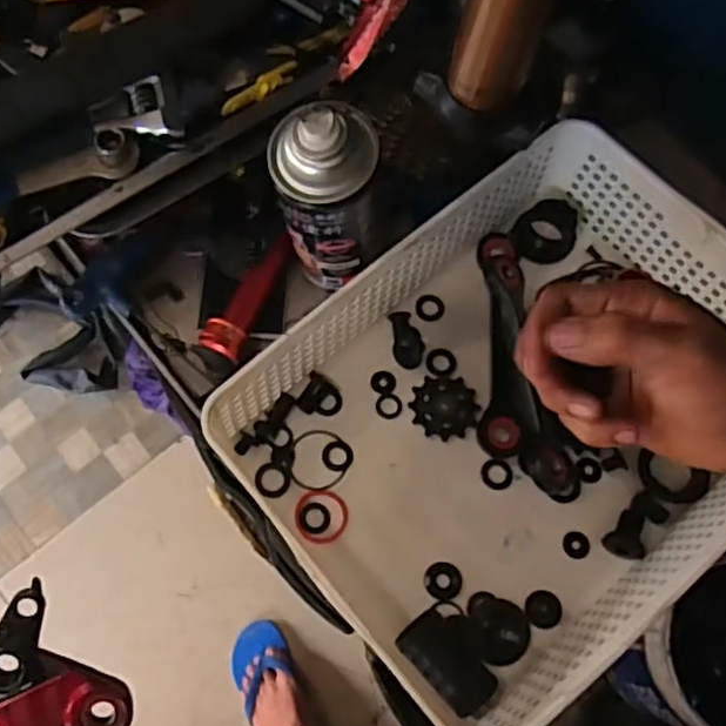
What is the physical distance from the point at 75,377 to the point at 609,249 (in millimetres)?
1092

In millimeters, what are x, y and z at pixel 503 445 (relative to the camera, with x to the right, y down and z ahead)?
(92, 55, 508)

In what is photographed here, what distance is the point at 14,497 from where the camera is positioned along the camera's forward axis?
134.4 centimetres

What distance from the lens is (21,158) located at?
1.551 ft

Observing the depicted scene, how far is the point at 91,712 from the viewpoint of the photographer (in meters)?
0.340

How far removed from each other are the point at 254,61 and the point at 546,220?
9.63 inches

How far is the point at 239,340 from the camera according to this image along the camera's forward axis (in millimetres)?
515

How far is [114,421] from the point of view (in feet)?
4.655

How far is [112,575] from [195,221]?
961mm

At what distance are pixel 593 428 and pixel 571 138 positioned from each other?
0.723ft

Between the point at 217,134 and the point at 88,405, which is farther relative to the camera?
the point at 88,405

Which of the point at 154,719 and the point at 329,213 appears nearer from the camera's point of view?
the point at 329,213

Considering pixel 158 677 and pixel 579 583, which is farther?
pixel 158 677

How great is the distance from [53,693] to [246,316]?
276mm

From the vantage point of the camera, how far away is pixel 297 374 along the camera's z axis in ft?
1.647

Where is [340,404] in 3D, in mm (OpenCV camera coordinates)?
(-17, 29, 516)

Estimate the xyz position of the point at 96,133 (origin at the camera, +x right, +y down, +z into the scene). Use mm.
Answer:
(-175, -151, 481)

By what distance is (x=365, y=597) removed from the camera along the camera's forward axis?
476 millimetres

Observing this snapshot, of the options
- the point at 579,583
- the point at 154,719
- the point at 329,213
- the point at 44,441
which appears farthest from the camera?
the point at 44,441

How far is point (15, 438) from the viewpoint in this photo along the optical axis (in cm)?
138.1

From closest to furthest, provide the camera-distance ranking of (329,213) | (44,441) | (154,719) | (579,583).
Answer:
(329,213) → (579,583) → (154,719) → (44,441)

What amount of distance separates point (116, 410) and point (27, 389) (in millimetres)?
178

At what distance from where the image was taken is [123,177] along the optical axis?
0.493 m
